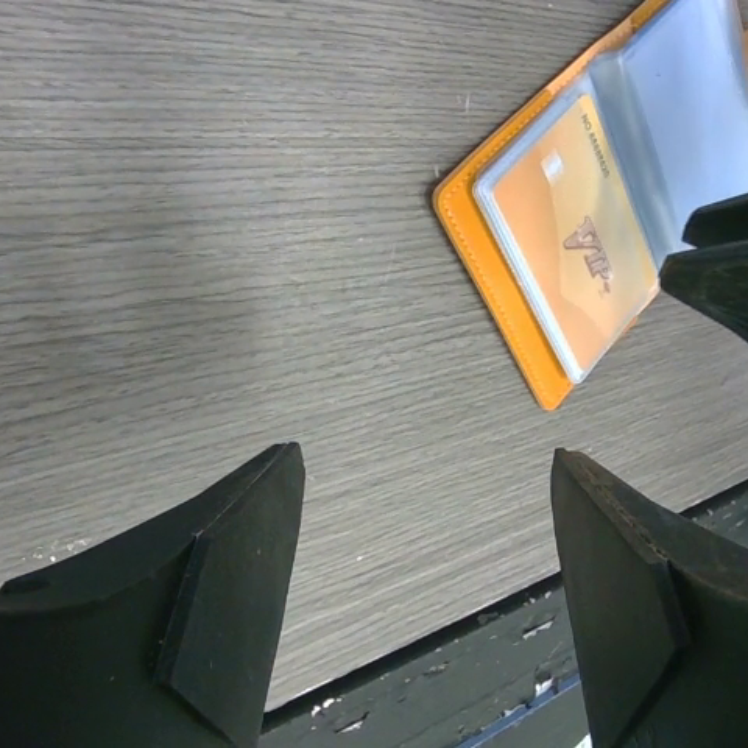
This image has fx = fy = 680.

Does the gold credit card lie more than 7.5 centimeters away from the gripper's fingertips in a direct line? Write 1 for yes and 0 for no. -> 1
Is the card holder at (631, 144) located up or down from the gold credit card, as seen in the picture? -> up
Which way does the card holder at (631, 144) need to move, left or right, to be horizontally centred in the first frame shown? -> left
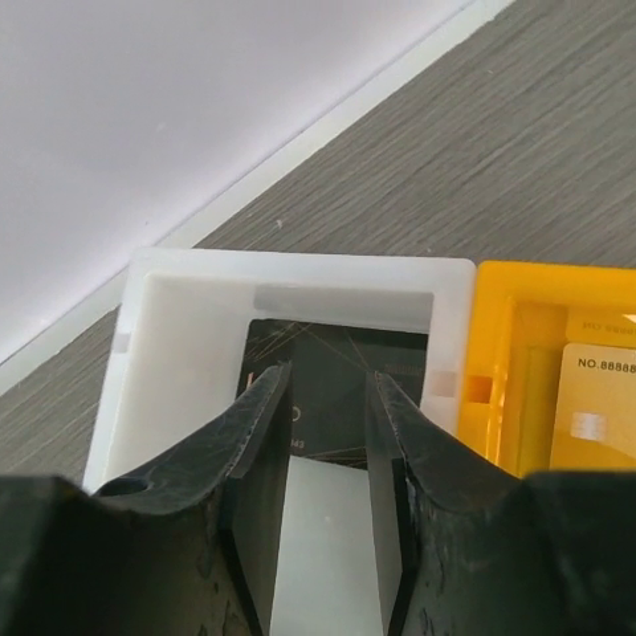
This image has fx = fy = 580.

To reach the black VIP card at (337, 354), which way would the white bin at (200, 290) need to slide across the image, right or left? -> right
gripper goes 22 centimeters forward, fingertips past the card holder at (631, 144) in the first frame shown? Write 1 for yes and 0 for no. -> 1
